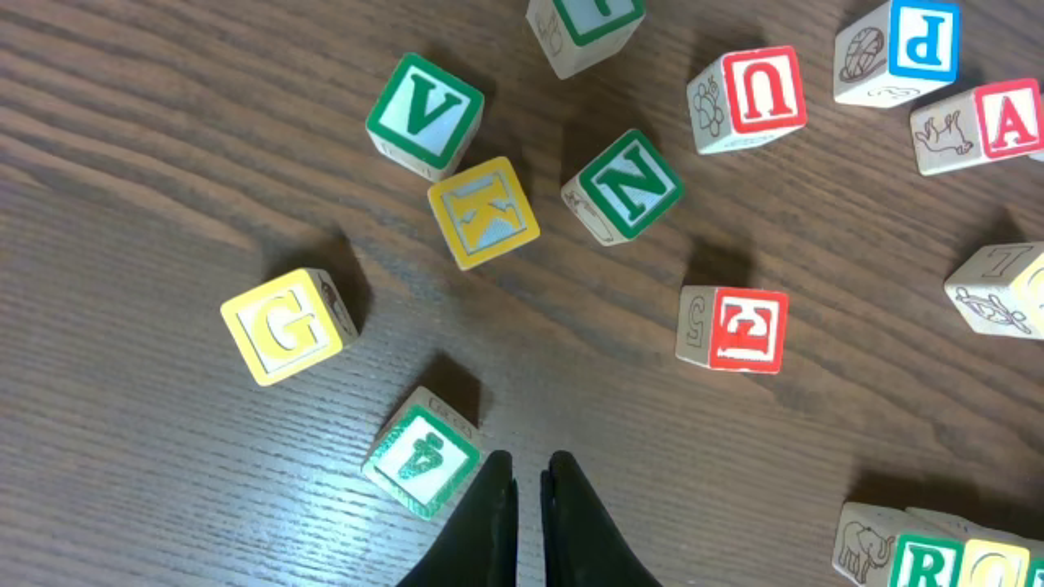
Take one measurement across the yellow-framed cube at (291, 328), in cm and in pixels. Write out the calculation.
Real span ≈ 3.0 cm
Edge pixels: (269, 281), (310, 366)
Apparent span = √((310 - 269)² + (366 - 281)²) = 94 px
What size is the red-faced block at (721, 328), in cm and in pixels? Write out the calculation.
Real span ≈ 3.9 cm
Edge pixels: (679, 324), (785, 334)
Apparent span = √((785 - 679)² + (334 - 324)²) = 106 px
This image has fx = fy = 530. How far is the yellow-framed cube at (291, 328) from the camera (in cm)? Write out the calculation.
Distance from the camera = focal length × real span / apparent span = 530 × 3.0 / 94 = 16.9 cm
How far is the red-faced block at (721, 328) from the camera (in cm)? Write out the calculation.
Distance from the camera = focal length × real span / apparent span = 530 × 3.9 / 106 = 19.5 cm
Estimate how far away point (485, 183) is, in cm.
17.9
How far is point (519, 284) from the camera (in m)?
0.212
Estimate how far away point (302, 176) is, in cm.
20.0
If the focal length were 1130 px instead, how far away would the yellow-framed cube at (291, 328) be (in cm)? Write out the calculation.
Distance from the camera = focal length × real span / apparent span = 1130 × 3.0 / 94 = 36.1 cm
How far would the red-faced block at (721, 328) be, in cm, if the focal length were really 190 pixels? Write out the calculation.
Distance from the camera = focal length × real span / apparent span = 190 × 3.9 / 106 = 7.0 cm
